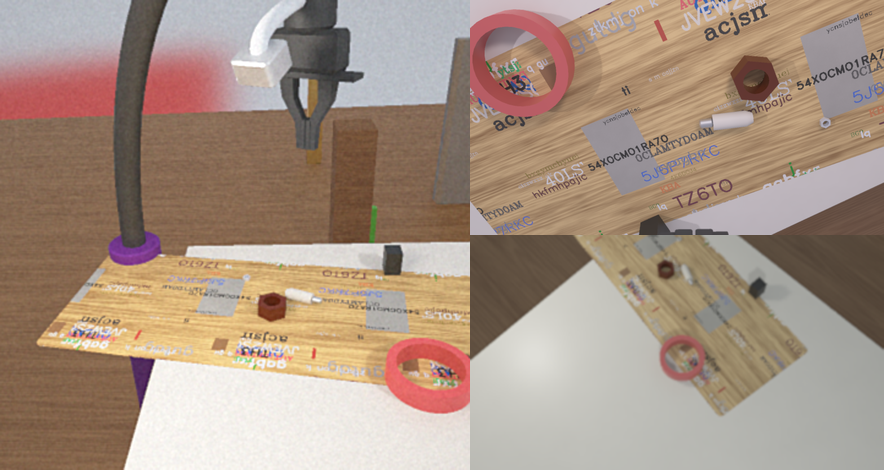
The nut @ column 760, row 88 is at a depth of 36.7 centimetres.
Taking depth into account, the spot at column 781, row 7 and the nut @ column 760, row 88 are 7.8 centimetres apart.
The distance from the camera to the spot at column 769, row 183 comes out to 42.7 centimetres.
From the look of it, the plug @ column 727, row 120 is 37.7 centimetres from the camera.
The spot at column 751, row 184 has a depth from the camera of 42.8 centimetres.
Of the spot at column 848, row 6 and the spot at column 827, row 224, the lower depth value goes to the spot at column 848, row 6.
